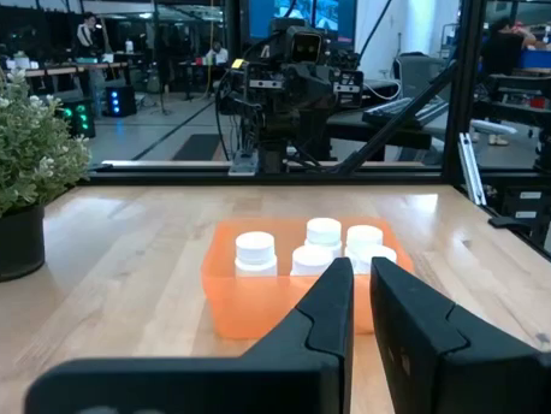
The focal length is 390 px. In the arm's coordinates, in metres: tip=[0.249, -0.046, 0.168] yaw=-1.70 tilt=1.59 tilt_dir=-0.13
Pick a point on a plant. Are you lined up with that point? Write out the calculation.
Plant: at (10, 160)
Where the gripper would land if it went straight down: below the image
Gap right in the image ≈ -0.293 m
Gap up in the image ≈ 0.245 m
Image right, in the arm's axes = (cos(yaw), sin(yaw)) = (cos(-1.70), sin(-1.70)) = (-0.129, -0.992)
Image up, in the arm's axes = (-sin(yaw), cos(yaw)) = (0.992, -0.129)
Move = gap right × image right + gap up × image up = -0.293 × (-0.129, -0.992) + 0.245 × (0.992, -0.129) = (0.281, 0.259) m
Goal = tip + move = (0.249, -0.046) + (0.281, 0.259) = (0.530, 0.213) m
Distance to move = √(0.281² + 0.259²) = 0.382 m
Lined up (within 0.02 m)? 0.382 ≥ 0.02, so no
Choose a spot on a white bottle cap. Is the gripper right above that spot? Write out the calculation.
White bottle cap: at (325, 228)
Where the gripper would land if it went straight down: below the image
Gap right in the image ≈ -0.003 m
Gap up in the image ≈ 0.266 m
Image right, in the arm's axes = (cos(yaw), sin(yaw)) = (cos(-1.70), sin(-1.70)) = (-0.129, -0.992)
Image up, in the arm's axes = (-sin(yaw), cos(yaw)) = (0.992, -0.129)
Move = gap right × image right + gap up × image up = -0.003 × (-0.129, -0.992) + 0.266 × (0.992, -0.129) = (0.264, -0.031) m
Goal = tip + move = (0.249, -0.046) + (0.264, -0.031) = (0.513, -0.077) m
Distance to move = √(0.264² + (-0.031)²) = 0.266 m
Lined up (within 0.02 m)? 0.266 ≥ 0.02, so no
